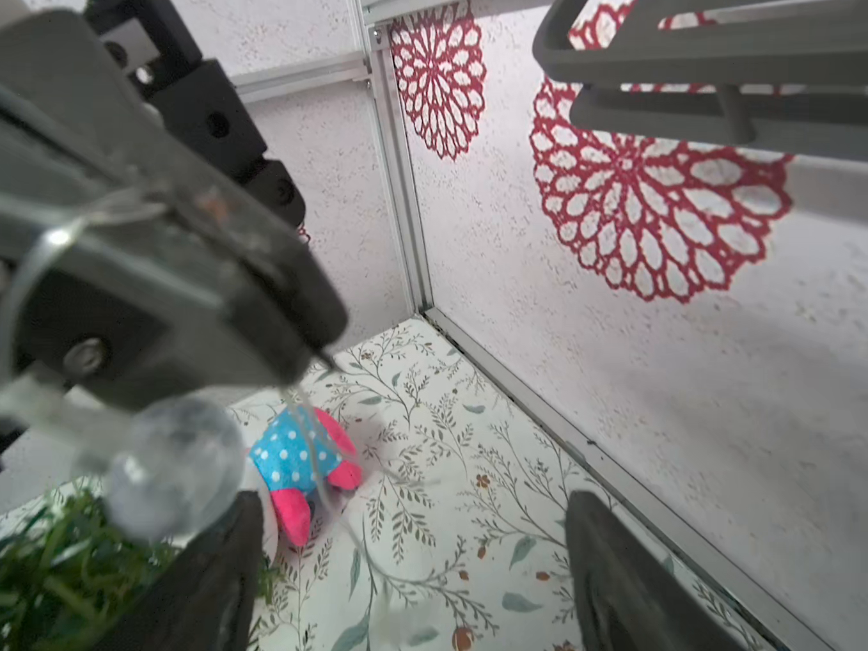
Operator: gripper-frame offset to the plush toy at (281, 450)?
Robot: It's 135 mm left, 248 mm down and 244 mm forward in the gripper's frame.
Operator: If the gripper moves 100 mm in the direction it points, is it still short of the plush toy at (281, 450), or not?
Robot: Yes.
